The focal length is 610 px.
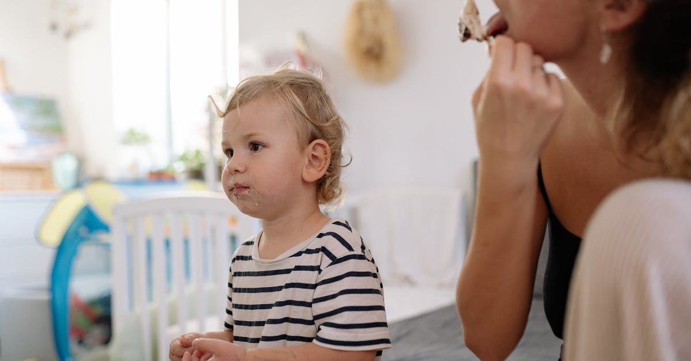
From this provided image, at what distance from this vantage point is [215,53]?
4484 millimetres

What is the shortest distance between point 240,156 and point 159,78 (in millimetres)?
4303

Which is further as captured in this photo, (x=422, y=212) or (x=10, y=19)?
(x=10, y=19)

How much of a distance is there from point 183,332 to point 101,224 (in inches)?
64.5

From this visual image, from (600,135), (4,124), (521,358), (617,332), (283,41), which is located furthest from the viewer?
(4,124)

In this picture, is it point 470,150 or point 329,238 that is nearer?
point 329,238

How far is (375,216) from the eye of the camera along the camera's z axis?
2.98 m

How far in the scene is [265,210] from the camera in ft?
2.93

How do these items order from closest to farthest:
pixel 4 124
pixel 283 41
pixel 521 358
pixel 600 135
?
1. pixel 600 135
2. pixel 521 358
3. pixel 283 41
4. pixel 4 124

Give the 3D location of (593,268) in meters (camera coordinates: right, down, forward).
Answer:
(0.17, 0.06, 0.40)

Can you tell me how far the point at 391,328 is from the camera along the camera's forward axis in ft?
5.47

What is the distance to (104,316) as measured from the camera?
340 centimetres

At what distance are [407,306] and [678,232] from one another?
1.81 metres

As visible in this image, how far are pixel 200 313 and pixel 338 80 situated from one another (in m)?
1.87

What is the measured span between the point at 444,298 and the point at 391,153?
0.97 m

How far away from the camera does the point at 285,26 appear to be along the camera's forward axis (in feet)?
11.4

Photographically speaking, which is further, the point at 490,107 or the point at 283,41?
the point at 283,41

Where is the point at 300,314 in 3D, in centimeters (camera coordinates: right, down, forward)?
(-6, 18, 83)

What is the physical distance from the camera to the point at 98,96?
501 cm

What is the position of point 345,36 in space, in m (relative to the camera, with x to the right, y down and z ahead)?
(0.00, -0.75, 3.16)

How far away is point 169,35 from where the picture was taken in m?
4.80

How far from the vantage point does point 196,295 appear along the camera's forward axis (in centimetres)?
181

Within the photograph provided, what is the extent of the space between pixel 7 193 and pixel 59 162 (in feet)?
2.29
